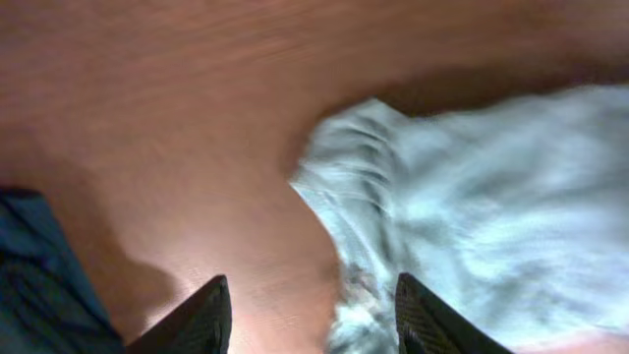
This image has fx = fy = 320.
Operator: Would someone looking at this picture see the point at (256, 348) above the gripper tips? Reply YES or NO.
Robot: NO.
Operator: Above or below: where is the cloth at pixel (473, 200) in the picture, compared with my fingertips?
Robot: Above.
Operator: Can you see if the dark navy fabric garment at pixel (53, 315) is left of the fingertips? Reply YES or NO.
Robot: YES.
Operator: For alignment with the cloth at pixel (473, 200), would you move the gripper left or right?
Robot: Right.
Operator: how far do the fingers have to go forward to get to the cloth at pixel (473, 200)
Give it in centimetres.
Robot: Approx. 12.0 centimetres.
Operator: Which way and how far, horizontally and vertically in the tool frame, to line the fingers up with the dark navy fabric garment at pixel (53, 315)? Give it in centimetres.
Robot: Left: 17.0 centimetres; down: 9.8 centimetres.
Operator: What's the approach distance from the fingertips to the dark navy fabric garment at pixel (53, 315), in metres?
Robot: Approx. 0.074 metres.
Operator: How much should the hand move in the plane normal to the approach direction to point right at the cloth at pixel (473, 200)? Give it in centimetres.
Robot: Right: 11.0 centimetres; down: 3.9 centimetres.
